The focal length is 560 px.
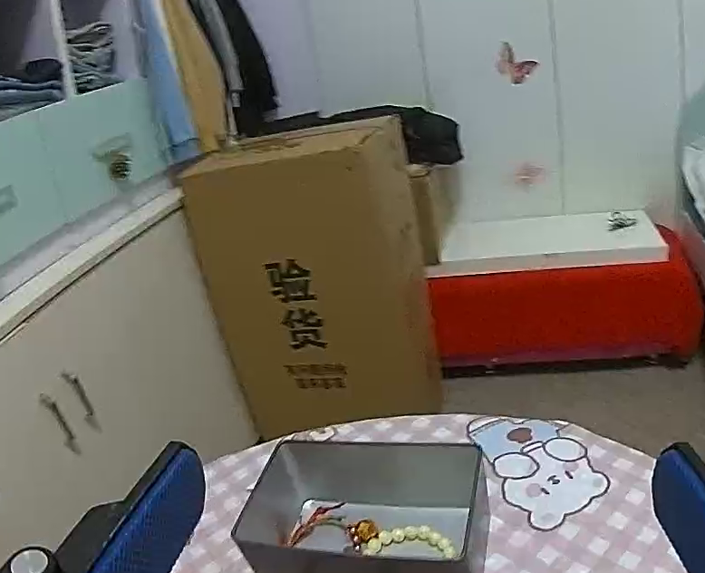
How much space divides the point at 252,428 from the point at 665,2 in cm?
169.3

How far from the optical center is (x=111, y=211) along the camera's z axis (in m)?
1.143

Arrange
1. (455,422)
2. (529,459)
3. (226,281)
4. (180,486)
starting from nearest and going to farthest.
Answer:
(180,486), (529,459), (455,422), (226,281)

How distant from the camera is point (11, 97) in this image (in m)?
0.871

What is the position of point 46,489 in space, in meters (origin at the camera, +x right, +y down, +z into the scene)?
(-0.523, 0.330, 0.794)

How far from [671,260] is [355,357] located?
2.875ft

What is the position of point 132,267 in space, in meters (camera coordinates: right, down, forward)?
(-0.445, -0.039, 1.071)

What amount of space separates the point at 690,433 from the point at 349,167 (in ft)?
3.530

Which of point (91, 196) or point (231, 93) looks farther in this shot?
point (231, 93)

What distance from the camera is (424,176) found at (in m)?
1.441

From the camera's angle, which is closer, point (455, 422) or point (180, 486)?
point (180, 486)

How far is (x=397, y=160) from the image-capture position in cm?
127.4

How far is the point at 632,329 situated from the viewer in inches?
55.83

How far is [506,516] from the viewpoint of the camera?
0.357 metres

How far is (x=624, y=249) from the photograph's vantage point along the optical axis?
1.381m

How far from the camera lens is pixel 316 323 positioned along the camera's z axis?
1.247m

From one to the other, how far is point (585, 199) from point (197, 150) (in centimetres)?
116.1
